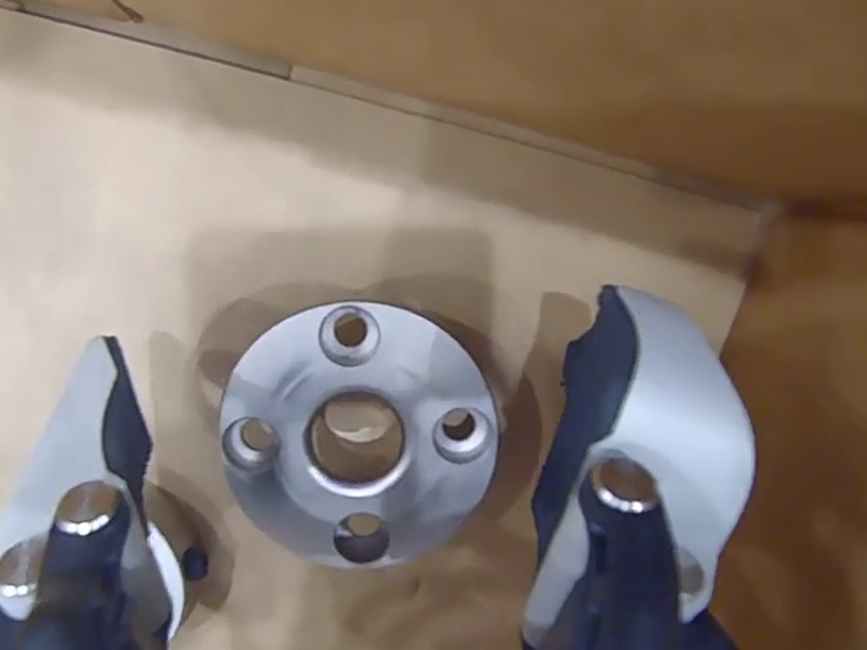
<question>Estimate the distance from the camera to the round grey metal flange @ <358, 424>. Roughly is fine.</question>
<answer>135mm</answer>
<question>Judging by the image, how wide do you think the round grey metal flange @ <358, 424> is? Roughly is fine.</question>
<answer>54mm</answer>
